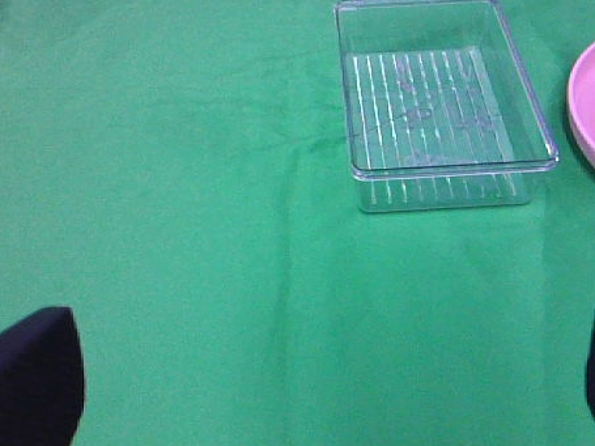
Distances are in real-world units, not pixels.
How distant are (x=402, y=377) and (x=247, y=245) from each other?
134 mm

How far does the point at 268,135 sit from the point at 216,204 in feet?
0.246

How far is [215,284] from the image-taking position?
0.422m

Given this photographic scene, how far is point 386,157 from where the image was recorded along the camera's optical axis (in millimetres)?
476

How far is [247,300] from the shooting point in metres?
0.413

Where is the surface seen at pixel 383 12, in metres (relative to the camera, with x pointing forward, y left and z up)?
(0.521, -0.071, 0.174)

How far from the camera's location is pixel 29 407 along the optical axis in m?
0.106

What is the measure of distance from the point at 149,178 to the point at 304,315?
0.535 feet

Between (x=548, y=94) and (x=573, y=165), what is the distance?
2.99 inches

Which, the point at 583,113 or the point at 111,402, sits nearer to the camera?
the point at 111,402

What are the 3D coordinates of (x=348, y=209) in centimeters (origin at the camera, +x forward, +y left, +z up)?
(45.0, -3.6, 0.9)

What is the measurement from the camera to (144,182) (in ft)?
1.571

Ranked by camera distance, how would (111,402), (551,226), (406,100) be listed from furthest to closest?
(406,100) → (551,226) → (111,402)

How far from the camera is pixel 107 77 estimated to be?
55.3cm

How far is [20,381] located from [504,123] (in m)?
0.445

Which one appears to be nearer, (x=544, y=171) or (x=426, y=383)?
(x=426, y=383)

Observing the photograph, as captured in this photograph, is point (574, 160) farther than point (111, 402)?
Yes

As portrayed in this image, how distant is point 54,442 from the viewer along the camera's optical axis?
0.114 meters

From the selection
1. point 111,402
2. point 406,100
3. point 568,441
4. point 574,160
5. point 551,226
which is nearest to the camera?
point 568,441

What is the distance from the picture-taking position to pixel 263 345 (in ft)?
1.294

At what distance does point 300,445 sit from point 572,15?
1.466 feet

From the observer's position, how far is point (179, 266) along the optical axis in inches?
17.01

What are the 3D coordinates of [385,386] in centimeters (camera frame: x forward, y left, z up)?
(37.4, -5.0, -9.3)
